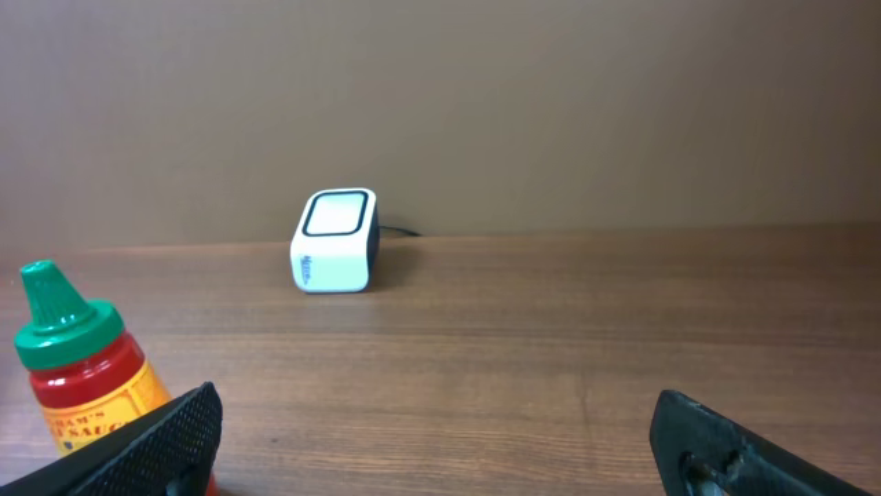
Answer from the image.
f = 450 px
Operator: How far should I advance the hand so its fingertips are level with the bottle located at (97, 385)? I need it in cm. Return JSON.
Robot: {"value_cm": 8.6}
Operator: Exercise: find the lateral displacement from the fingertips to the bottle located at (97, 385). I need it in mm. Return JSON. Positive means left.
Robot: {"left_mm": 157}
